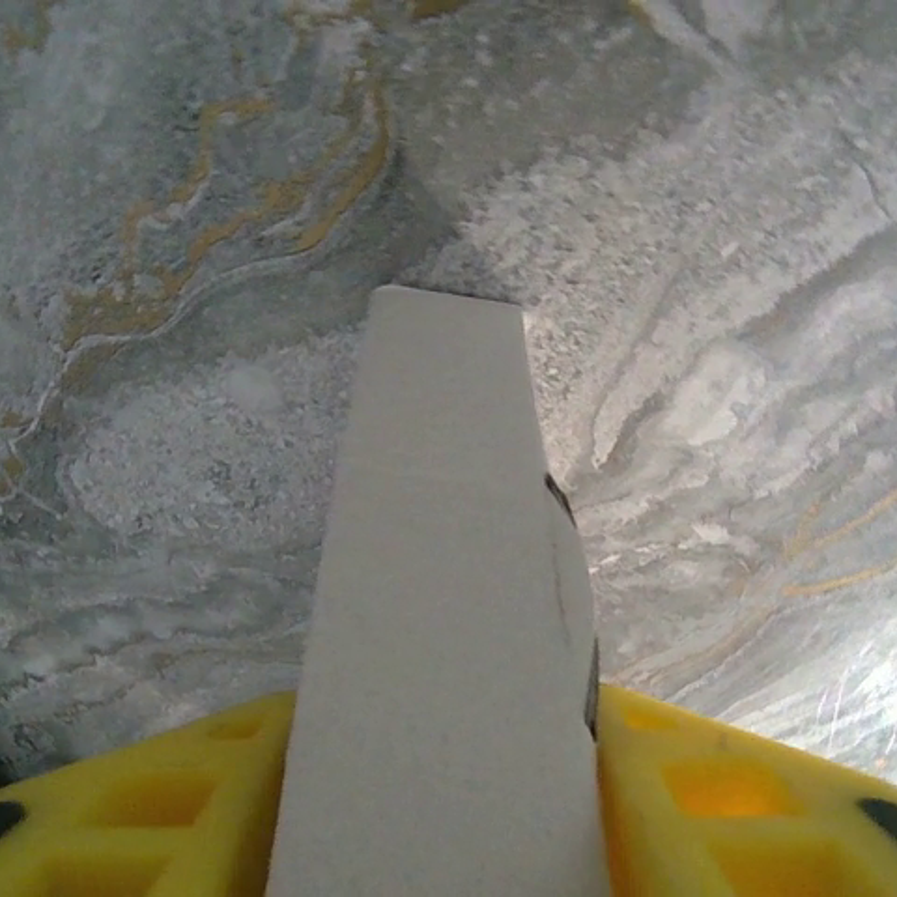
pointing at the paper box @ x=440, y=561: required horizontal and vertical move
Use inches. Tell me briefly.

Approximately 0.0 in left and 0.9 in up.

